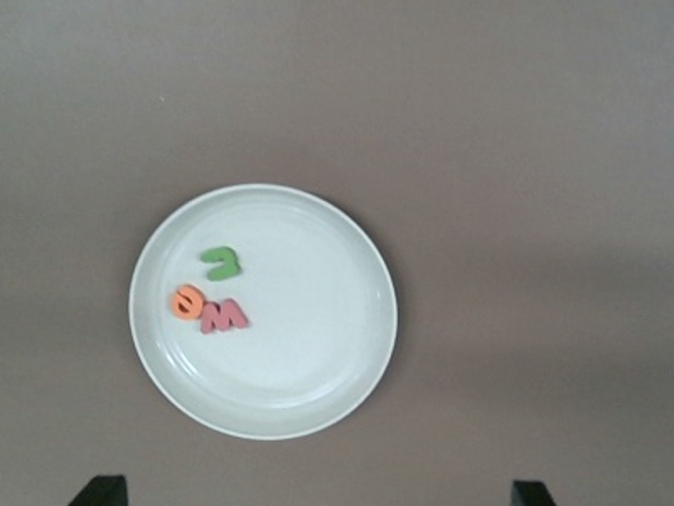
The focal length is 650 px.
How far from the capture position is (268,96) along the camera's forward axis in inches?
18.65

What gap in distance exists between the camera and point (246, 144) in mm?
482

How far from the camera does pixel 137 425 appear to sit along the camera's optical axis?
1.772ft

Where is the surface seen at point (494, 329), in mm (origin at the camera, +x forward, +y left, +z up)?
(503, -123, -60)

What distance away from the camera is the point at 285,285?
498mm

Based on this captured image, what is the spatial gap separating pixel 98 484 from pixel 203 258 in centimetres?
35.9

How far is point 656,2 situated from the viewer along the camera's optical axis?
44.3cm

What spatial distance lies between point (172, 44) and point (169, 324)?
207 millimetres

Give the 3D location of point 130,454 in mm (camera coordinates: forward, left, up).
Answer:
(547, 171, -167)

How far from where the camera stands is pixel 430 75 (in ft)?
1.521

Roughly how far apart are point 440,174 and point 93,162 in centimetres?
25.7

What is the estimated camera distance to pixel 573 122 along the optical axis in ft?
1.525

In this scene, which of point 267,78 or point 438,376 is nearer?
point 267,78

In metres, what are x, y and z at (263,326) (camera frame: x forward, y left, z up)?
(0.508, 0.056, -0.057)

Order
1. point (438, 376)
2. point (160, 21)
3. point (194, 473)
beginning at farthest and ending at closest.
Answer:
point (194, 473), point (438, 376), point (160, 21)

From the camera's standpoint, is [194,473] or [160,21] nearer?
[160,21]

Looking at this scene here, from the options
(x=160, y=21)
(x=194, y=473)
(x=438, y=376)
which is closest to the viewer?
(x=160, y=21)

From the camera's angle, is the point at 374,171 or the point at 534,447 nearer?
the point at 374,171

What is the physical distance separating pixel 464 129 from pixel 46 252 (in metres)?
0.330

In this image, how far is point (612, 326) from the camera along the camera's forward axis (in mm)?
497

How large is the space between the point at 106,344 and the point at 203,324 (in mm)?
84

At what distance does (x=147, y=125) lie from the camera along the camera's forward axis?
48.3 cm

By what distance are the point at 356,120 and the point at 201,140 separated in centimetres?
11.5
